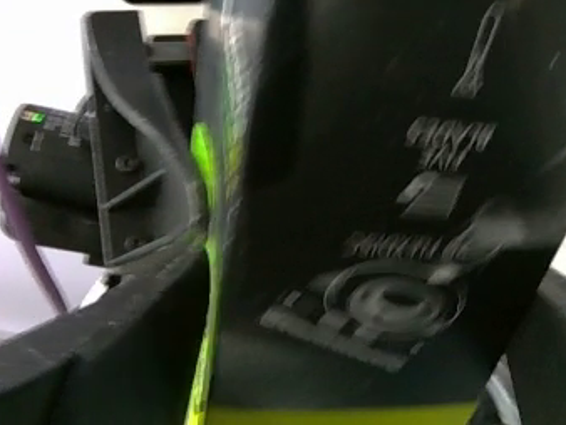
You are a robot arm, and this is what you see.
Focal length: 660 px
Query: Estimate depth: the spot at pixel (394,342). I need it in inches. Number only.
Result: 4.6
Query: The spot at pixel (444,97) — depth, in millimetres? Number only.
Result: 88
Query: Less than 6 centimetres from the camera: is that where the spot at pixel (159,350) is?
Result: No
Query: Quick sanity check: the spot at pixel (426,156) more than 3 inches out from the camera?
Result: Yes
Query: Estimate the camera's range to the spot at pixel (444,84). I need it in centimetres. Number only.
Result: 8.7
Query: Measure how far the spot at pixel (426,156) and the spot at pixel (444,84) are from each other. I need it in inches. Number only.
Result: 0.4
